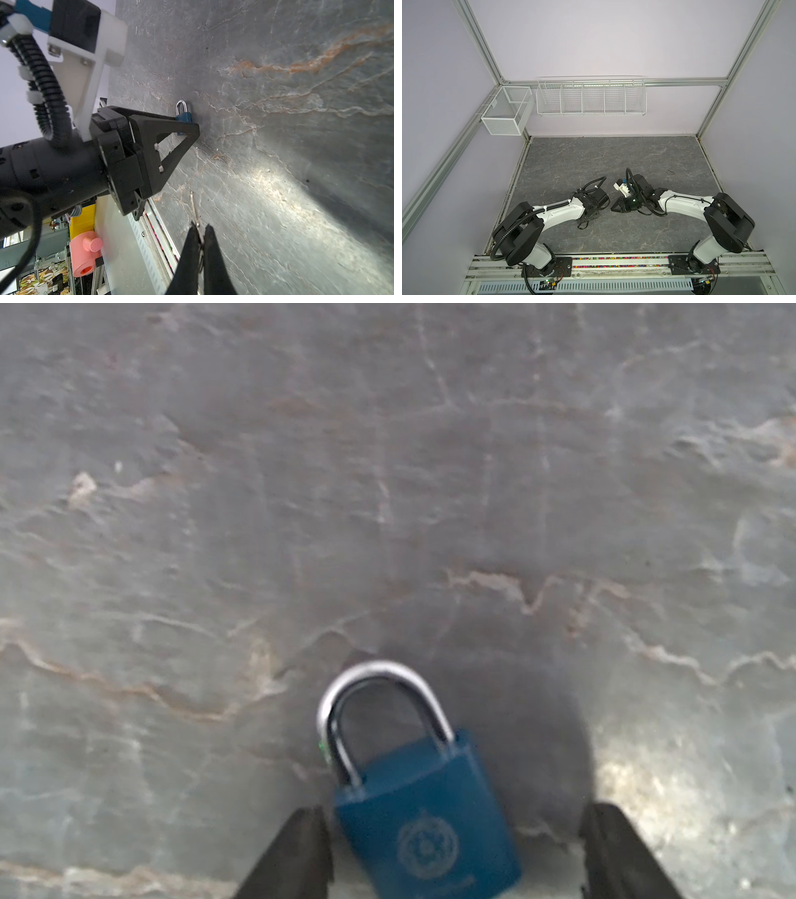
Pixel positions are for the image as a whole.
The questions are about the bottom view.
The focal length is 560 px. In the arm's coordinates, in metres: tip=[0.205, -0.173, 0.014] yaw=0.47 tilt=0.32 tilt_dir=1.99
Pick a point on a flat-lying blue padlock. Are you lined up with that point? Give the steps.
Flat-lying blue padlock: at (427, 848)
Spot straight below the gripper: (441, 848)
Gap right in the picture ≈ -0.002 m
Gap up in the picture ≈ 0.002 m
Picture right, in the arm's axes = (cos(yaw), sin(yaw)) = (cos(0.47), sin(0.47)) = (0.892, 0.453)
Picture up, in the arm's axes = (-sin(yaw), cos(yaw)) = (-0.453, 0.892)
Move = gap right × picture right + gap up × picture up = -0.002 × (0.892, 0.453) + 0.002 × (-0.453, 0.892) = (-0.003, 0.001) m
New position = tip + move = (0.205, -0.173) + (-0.003, 0.001) = (0.202, -0.172) m
Length of the move = √((-0.003)² + 0.001²) = 0.003 m
Lined up (within 0.02 m)? 0.003 < 0.02, so yes
